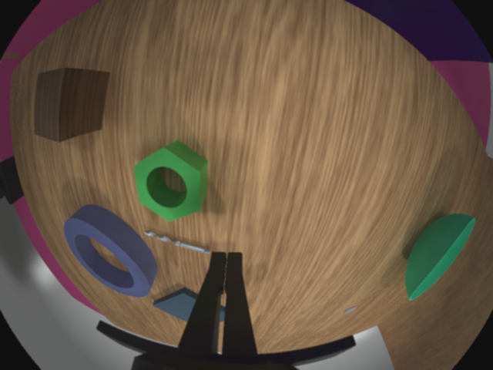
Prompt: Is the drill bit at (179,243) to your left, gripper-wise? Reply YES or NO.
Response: YES.

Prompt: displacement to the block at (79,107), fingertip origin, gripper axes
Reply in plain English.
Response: The three-part move needed to put the fingertips on the block at (79,107) is 83 mm left, 102 mm up and 4 mm back.

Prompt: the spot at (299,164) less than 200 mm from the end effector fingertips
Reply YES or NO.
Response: YES.

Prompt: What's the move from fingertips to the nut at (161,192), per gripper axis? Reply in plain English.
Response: Seen from the gripper's frame, the fingertips reach the nut at (161,192) by moving 40 mm left, 41 mm up and 11 mm forward.

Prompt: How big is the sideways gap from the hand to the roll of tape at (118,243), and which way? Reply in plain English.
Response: The side-to-side move that centers the gripper on the roll of tape at (118,243) is 86 mm left.

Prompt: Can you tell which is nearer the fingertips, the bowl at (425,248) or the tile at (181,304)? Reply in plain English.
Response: Of the bowl at (425,248) and the tile at (181,304), the fingers are closer to the tile.

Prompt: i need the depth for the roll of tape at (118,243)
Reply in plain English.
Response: From the look of it, the roll of tape at (118,243) is 101 mm from the camera.

